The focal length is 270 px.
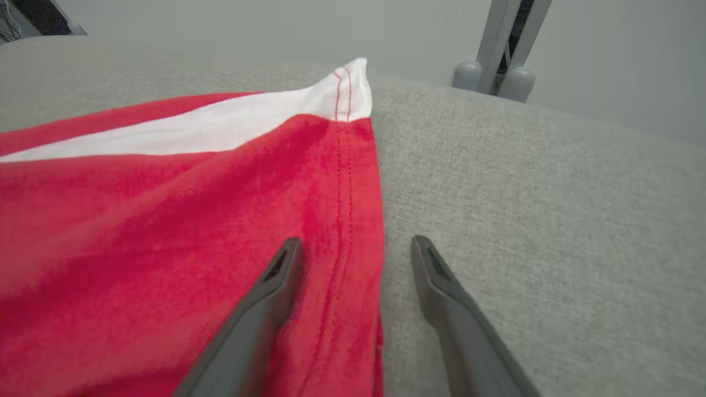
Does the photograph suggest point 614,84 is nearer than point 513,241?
No

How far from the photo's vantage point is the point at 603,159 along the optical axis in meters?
0.122

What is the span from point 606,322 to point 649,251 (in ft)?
0.118

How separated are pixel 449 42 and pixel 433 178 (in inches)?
14.31

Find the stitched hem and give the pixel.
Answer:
(345, 182)

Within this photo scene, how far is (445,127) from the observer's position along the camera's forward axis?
0.144 meters

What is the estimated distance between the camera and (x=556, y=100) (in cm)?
38.4

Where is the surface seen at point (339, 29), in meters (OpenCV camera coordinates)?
(-0.020, -0.305, 0.430)

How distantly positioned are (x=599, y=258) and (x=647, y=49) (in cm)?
39.0

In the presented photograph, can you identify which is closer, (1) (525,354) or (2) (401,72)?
(1) (525,354)

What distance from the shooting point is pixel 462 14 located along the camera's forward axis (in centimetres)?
34.8

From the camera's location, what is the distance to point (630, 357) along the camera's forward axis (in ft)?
0.244

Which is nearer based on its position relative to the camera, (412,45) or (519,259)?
(519,259)

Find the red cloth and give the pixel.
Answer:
(166, 237)

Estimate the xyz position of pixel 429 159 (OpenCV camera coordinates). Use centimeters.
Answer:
(3.7, -2.9, 12.9)

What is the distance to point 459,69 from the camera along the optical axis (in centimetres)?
39.6

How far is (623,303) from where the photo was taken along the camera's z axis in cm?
8.3

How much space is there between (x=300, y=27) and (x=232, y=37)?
16.9 cm

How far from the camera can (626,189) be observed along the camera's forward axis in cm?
11.0
